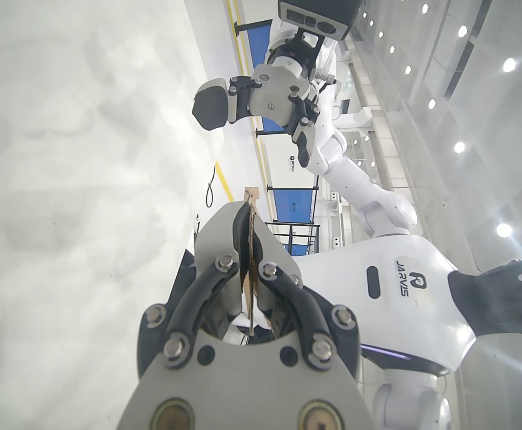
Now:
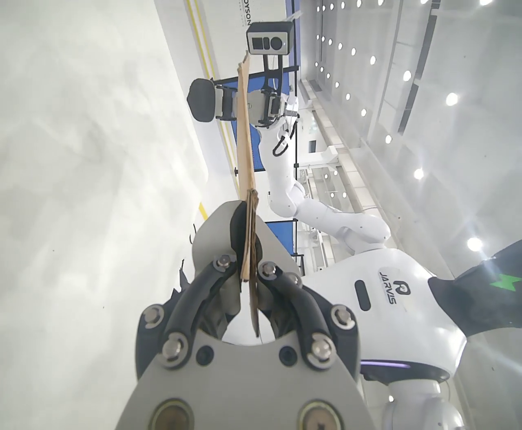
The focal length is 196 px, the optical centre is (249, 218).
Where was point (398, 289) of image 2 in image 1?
[413, 281]
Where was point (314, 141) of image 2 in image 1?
[347, 101]
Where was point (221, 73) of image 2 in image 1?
[246, 16]
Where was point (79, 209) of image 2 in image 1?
[80, 181]
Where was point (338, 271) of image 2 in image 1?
[351, 254]
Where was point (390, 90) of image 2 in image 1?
[441, 45]
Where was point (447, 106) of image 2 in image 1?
[502, 72]
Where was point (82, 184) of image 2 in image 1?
[82, 154]
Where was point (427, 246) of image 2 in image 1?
[453, 227]
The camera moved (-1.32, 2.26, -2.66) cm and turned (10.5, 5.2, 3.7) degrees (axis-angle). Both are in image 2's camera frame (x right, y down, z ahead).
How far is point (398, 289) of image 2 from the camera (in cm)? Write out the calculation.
Match in image 1: (413, 281)
Lens distortion: too large to triangulate
Depth by eye: about 39.1 cm
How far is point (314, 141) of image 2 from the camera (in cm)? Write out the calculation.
Match in image 1: (347, 101)
Lens distortion: small
Without the rotation = (347, 101) rotated by (-10.5, -5.2, -3.7) degrees = (313, 144)
Parallax in y = 144 - 141 = 3 px, too small to triangulate
Depth by eye: about 631.1 cm
